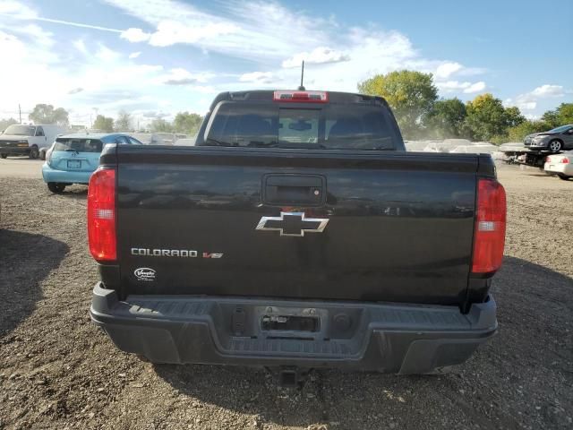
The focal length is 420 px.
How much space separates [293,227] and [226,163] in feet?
1.61

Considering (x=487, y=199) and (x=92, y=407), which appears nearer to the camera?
(x=487, y=199)

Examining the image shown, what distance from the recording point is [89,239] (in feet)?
7.68

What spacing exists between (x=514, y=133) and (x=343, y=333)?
55.9m

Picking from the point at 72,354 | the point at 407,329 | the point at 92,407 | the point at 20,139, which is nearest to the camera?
the point at 407,329

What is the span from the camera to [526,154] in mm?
20156

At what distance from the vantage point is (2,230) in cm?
698

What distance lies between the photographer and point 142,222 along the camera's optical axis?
2285 mm

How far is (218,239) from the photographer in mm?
2287

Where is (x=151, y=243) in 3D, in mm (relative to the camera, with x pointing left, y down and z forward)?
(735, 154, 2305)

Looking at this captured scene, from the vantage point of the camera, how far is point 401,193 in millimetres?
2229

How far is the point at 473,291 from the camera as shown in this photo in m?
2.33

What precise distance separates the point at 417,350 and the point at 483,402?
97 cm

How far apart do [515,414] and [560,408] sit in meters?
0.35

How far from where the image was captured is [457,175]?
7.32 ft

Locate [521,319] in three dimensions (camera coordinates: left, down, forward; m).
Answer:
(-2.32, 1.03, 4.17)

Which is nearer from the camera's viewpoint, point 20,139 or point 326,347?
point 326,347

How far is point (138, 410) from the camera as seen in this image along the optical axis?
2627mm

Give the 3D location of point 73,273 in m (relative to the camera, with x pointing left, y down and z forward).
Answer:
(2.57, 0.71, 5.10)

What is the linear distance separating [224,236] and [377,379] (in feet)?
5.44

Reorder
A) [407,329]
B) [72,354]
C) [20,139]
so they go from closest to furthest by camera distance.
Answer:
[407,329] → [72,354] → [20,139]

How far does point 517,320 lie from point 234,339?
10.3ft

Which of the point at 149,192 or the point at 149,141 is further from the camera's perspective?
the point at 149,141
